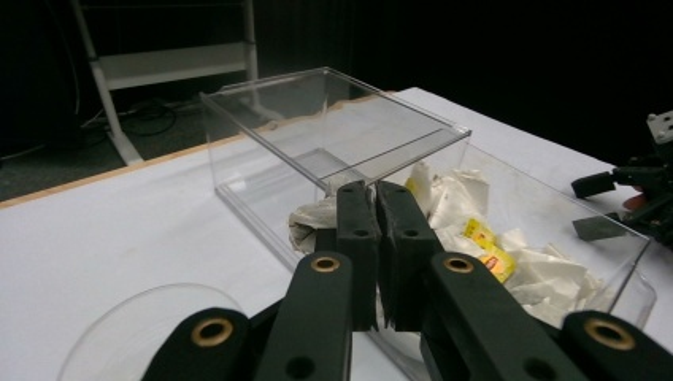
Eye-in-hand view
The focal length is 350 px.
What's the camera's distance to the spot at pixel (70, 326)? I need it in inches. 9.5 in.
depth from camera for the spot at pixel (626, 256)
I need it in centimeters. 22.9 cm.
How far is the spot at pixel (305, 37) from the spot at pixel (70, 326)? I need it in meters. 2.183 m.
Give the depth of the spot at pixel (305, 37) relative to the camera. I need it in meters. 2.151 m.
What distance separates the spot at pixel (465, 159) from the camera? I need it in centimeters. 29.9 cm.
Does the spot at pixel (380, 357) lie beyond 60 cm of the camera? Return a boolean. False
